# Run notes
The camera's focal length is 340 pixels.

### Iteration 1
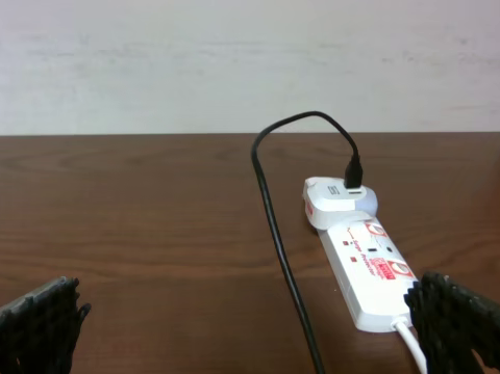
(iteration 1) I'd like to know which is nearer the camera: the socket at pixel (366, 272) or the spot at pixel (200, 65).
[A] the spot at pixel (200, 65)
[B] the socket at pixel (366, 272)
[B] the socket at pixel (366, 272)


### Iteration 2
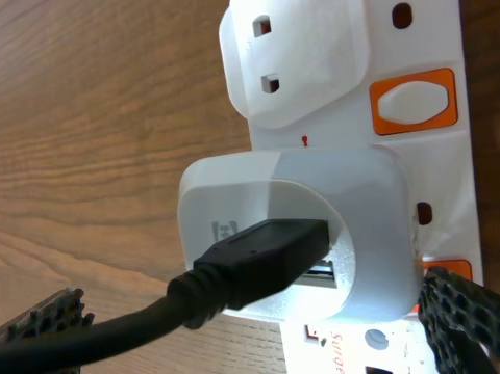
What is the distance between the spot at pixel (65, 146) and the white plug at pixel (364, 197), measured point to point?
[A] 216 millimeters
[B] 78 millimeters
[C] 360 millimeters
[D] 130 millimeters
[A] 216 millimeters

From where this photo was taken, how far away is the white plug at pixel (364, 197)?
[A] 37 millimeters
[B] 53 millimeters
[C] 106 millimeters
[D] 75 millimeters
[D] 75 millimeters

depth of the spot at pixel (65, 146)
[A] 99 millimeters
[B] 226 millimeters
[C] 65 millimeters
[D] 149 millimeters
[B] 226 millimeters

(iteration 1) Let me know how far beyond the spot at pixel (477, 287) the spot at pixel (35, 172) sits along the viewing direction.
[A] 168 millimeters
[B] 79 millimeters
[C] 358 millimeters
[A] 168 millimeters


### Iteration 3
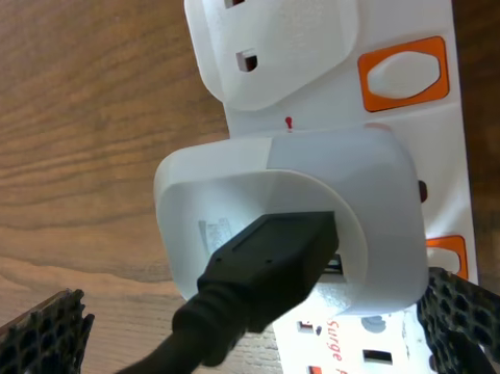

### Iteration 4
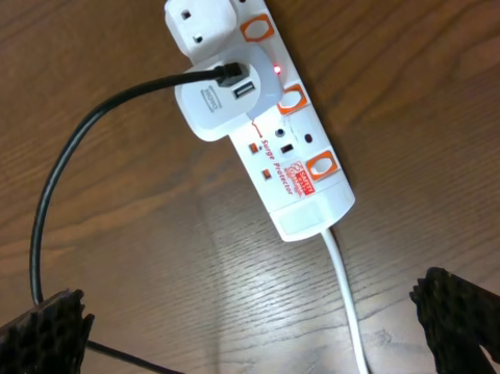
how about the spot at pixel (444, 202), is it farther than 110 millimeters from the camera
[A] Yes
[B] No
[A] Yes

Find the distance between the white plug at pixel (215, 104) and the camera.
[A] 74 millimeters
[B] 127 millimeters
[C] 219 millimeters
[C] 219 millimeters

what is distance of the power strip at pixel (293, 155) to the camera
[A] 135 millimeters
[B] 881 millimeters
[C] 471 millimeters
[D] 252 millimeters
[D] 252 millimeters


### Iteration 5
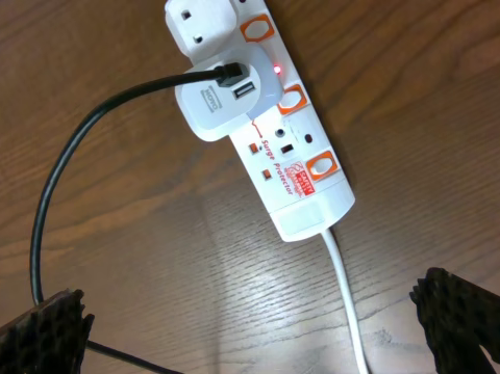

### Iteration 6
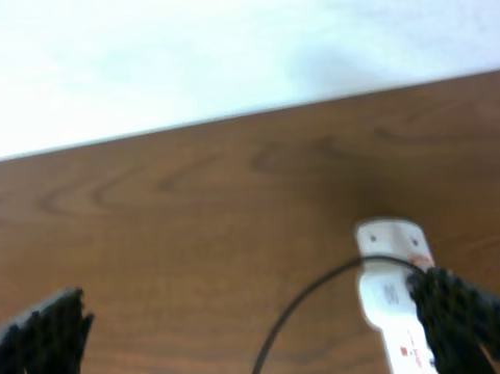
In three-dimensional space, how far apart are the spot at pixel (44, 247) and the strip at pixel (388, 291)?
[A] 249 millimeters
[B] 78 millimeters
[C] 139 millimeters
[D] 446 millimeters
[D] 446 millimeters

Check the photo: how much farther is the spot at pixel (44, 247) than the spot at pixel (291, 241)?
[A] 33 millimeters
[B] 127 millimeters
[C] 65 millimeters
[C] 65 millimeters

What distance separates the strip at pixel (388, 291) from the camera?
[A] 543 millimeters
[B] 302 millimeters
[B] 302 millimeters

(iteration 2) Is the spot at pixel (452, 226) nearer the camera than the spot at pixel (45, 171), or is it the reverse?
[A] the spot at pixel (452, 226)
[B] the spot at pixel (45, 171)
[A] the spot at pixel (452, 226)

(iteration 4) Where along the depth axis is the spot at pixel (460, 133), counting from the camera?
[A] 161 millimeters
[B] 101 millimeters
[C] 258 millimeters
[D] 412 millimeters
[C] 258 millimeters

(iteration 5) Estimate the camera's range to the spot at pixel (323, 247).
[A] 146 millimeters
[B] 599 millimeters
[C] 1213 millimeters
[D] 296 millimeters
[D] 296 millimeters

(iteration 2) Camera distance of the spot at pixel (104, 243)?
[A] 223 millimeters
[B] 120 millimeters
[A] 223 millimeters

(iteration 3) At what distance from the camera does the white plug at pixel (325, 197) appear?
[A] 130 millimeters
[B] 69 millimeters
[B] 69 millimeters

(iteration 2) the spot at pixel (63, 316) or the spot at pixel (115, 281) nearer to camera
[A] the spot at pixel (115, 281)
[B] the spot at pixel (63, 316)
[B] the spot at pixel (63, 316)

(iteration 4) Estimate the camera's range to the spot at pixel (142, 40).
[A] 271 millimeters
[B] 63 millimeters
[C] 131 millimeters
[A] 271 millimeters

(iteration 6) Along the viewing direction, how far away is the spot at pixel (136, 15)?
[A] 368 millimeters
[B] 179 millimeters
[A] 368 millimeters

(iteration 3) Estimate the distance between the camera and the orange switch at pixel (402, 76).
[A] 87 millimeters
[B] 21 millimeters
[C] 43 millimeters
[A] 87 millimeters

